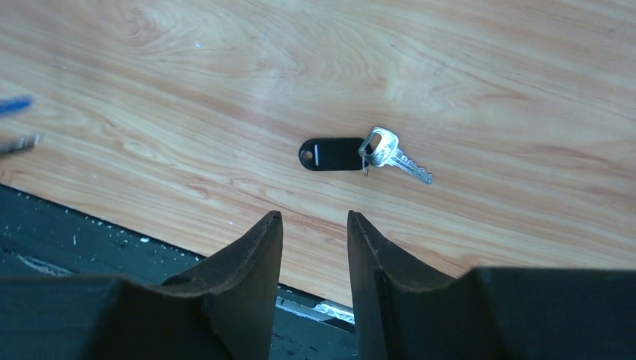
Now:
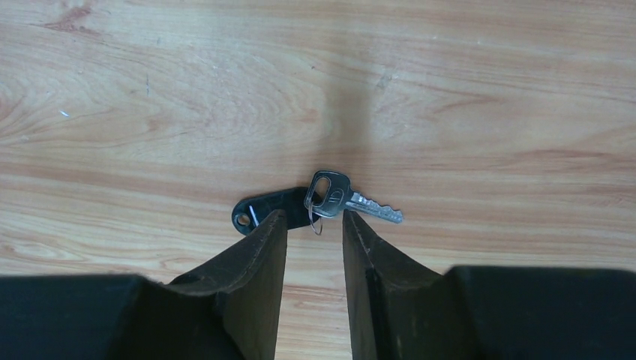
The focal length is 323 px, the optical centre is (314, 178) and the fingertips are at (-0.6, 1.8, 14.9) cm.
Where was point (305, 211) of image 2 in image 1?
[359, 157]
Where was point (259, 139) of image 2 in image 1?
[336, 93]
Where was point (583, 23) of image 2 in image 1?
[605, 50]
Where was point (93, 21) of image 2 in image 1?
out of view
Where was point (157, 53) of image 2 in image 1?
[280, 13]
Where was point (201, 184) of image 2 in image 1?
[282, 120]
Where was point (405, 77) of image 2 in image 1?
[459, 67]
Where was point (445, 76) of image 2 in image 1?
[490, 71]
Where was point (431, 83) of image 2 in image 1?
[478, 75]
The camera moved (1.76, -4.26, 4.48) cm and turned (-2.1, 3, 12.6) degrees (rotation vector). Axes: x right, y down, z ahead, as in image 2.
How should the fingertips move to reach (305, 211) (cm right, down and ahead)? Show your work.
Same point in image 1: (359, 157)
Lens distortion: small
Without the rotation = (359, 157) rotated by (2.1, -3, -12.6) degrees = (335, 138)
Disparity in y = 138 - 211 = -73 px
Pixels from centre = 138 - 178 = -40 px
Depth = (focal length * move down - pixels from centre * move ahead) / disparity = (323 * (-4.26) - (-40) * 4.48) / (-73) = (-1375.98 - (-179.2)) / (-73) = -1196.78 / (-73) = 16.4 cm
Right of the camera = (x - centre x) * depth / focal length = (305 - 314) * 16.4 / 323 = -0.5 cm
Down from the camera = (y - centre y) * depth / focal length = (211 - 178) * 16.4 / 323 = 1.7 cm
Offset = (right, down, depth) - fingertips = (-0.5, 1.7, 16.4) - (-0.6, 1.8, 14.9) = (0.1, -0.1, 1.5) cm
Would closing now pinch that exact spot? maybe
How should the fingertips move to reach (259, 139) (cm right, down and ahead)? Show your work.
Same point in image 1: (336, 93)
Lens distortion: small
Without the rotation = (336, 93) rotated by (2.1, -3, -12.6) degrees = (299, 79)
Disparity in y = 79 - 139 = -60 px
Pixels from centre = 79 - 178 = -99 px
Depth = (focal length * move down - pixels from centre * move ahead) / disparity = (323 * (-4.26) - (-99) * 4.48) / (-60) = (-1375.98 - (-443.52)) / (-60) = -932.46 / (-60) = 15.5 cm
Right of the camera = (x - centre x) * depth / focal length = (259 - 314) * 15.5 / 323 = -2.6 cm
Down from the camera = (y - centre y) * depth / focal length = (139 - 178) * 15.5 / 323 = -1.9 cm
Offset = (right, down, depth) - fingertips = (-2.6, -1.9, 15.5) - (-0.6, 1.8, 14.9) = (-2.0, -3.7, 0.6) cm
Would closing now pinch that exact spot? no
